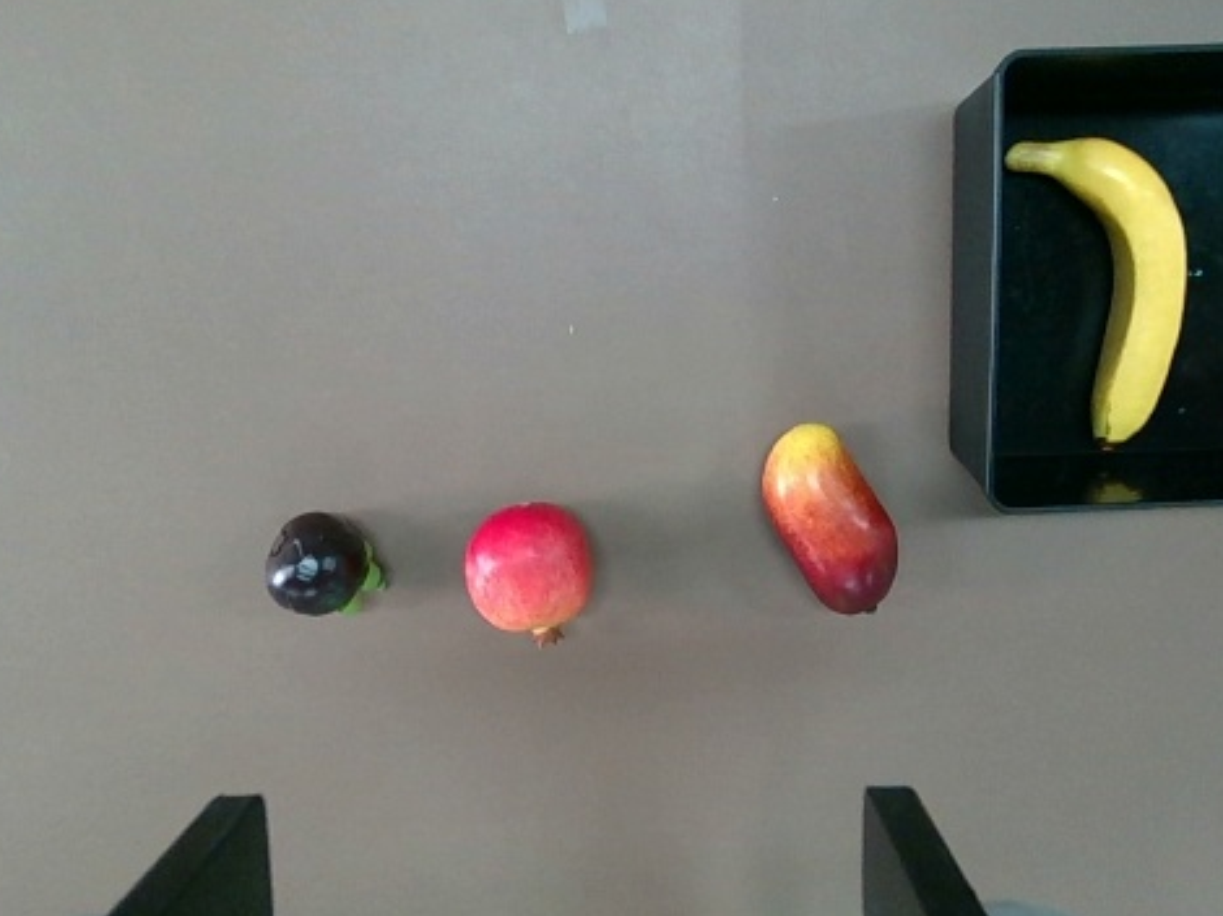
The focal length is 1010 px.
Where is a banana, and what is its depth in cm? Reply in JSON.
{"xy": [1109, 175], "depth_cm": 57.6}
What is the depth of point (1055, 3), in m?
0.591
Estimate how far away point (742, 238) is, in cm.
61.4
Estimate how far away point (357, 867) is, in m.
0.688
